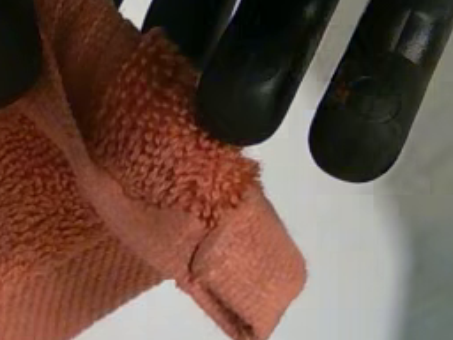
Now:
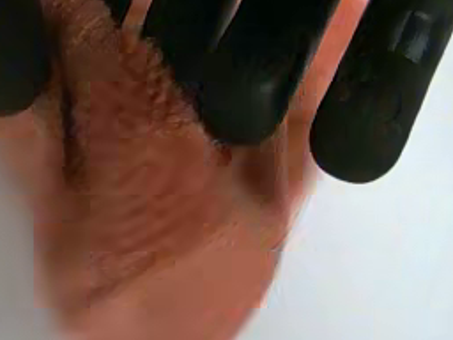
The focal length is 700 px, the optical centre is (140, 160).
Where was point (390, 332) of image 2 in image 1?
out of view
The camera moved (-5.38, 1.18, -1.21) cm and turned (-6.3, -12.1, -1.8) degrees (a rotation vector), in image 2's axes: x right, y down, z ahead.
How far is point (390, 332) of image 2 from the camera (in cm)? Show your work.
Match in image 1: out of view, so can't triangulate
Estimated depth ≈ 24.5 cm
